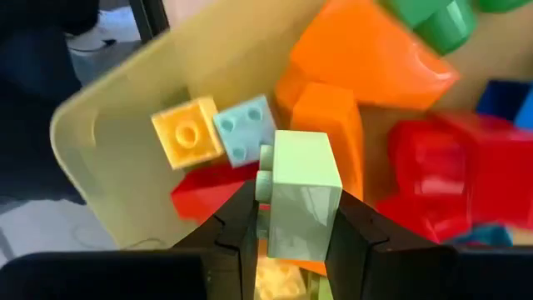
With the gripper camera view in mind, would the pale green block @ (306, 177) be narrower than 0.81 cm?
No

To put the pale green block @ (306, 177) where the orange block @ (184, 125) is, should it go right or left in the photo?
left

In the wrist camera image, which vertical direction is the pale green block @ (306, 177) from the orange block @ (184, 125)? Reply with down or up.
down

